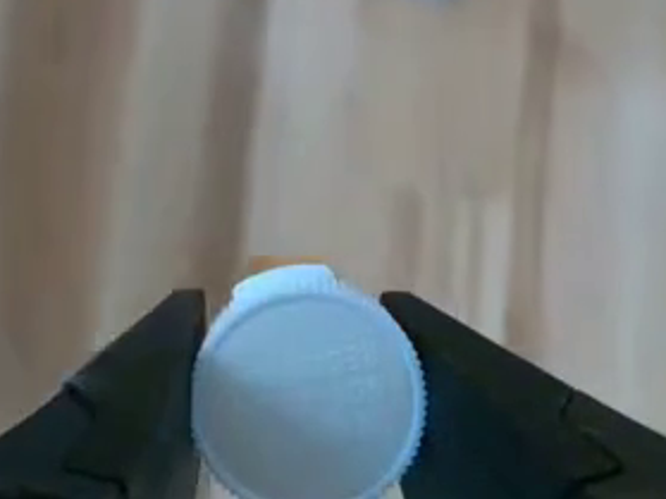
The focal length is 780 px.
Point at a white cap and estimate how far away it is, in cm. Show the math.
Pixel: (306, 378)
Opposite edges: (241, 497), (374, 298)
Apparent size = √((374 - 241)² + (497 - 298)²) = 239 px
Real size ≈ 2.5 cm
Depth = focal length × real size / apparent size = 780 × 2.5 / 239 = 8.2 cm
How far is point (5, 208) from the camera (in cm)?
25.1
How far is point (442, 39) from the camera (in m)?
0.260
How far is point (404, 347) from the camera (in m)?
0.084
